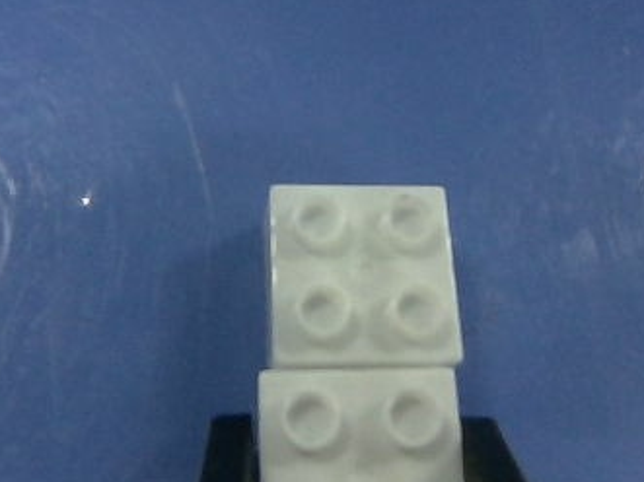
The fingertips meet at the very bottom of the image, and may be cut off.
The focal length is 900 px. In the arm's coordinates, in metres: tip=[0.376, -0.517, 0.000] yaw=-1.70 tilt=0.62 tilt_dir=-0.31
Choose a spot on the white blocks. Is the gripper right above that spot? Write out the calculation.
White blocks: at (358, 428)
Spot straight below the gripper: (350, 473)
Offset right in the picture ≈ -0.002 m
Offset up in the picture ≈ 0.003 m
Picture right, in the arm's axes = (cos(yaw), sin(yaw)) = (cos(-1.70), sin(-1.70)) = (-0.129, -0.992)
Picture up, in the arm's axes = (-sin(yaw), cos(yaw)) = (0.992, -0.129)
Move = offset right × picture right + offset up × picture up = -0.002 × (-0.129, -0.992) + 0.003 × (0.992, -0.129) = (0.003, 0.002) m
Goal = tip + move = (0.376, -0.517) + (0.003, 0.002) = (0.379, -0.515) m
Distance to move = √(0.003² + 0.002²) = 0.004 m
Lined up (within 0.02 m)? 0.004 < 0.02, so yes
